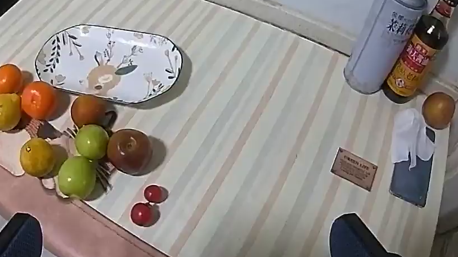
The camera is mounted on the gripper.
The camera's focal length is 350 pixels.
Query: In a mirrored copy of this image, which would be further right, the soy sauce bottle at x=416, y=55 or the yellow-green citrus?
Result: the yellow-green citrus
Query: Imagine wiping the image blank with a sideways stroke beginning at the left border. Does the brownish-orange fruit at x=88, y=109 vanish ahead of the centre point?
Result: yes
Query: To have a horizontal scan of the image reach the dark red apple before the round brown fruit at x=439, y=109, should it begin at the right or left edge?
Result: left
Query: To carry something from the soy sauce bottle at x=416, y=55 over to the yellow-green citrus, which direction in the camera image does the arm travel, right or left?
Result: left
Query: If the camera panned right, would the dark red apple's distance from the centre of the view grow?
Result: yes
